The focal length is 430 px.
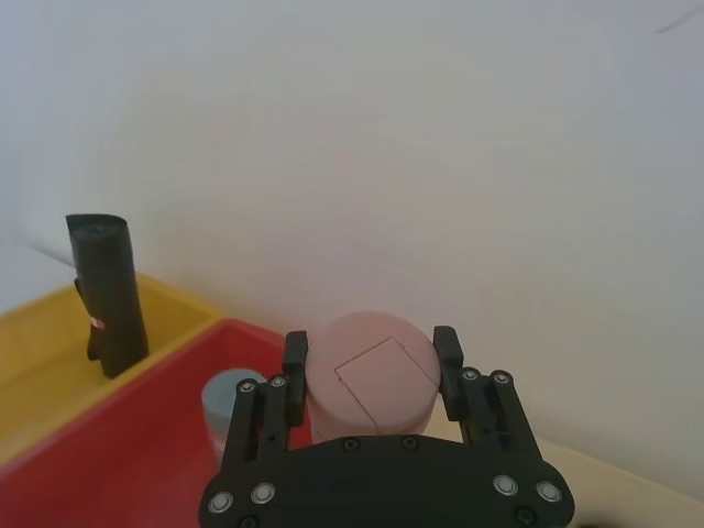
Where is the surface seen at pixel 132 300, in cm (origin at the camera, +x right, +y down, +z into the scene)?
(-20.7, 3.4, 40.2)

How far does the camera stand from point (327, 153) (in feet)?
1.155

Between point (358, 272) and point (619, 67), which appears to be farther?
point (358, 272)

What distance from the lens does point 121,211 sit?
532 millimetres

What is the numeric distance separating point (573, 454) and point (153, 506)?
0.311m

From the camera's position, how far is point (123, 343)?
411 millimetres

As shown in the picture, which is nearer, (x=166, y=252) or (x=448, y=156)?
(x=448, y=156)

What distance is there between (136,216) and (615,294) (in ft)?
1.645

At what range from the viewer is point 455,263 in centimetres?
33.0

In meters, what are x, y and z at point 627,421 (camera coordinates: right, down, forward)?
(0.195, 0.113, 0.305)

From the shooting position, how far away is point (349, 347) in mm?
162

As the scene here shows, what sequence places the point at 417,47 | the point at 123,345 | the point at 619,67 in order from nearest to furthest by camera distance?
the point at 619,67 → the point at 417,47 → the point at 123,345

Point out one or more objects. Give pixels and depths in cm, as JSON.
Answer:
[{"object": "jar", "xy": [367, 380], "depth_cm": 15.3}]

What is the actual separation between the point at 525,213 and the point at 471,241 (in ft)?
0.146

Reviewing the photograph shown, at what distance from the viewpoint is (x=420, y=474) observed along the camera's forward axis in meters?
0.106

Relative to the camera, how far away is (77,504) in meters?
0.319

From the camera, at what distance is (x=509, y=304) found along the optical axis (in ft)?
1.045

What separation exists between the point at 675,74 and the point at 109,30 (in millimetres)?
478
